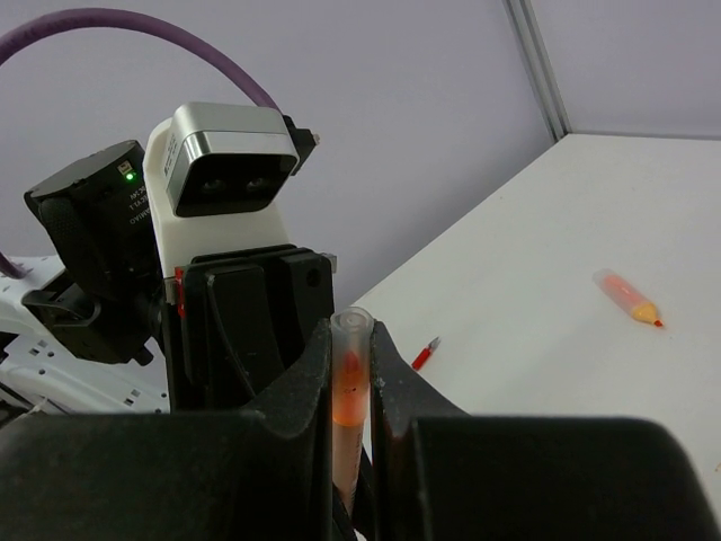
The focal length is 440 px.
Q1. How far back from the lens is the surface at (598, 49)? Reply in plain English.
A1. Looking through the camera, the surface at (598, 49) is about 69.4cm away.

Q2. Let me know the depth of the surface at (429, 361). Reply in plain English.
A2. In this image, the depth of the surface at (429, 361) is roughly 56.4cm.

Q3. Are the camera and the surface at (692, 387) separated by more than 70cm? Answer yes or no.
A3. no

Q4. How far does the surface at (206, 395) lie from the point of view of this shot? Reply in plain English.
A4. The surface at (206, 395) is at a depth of 17.8cm.

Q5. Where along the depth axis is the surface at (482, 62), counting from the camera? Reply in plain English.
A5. Relative to the camera, the surface at (482, 62) sits at a depth of 78.1cm.

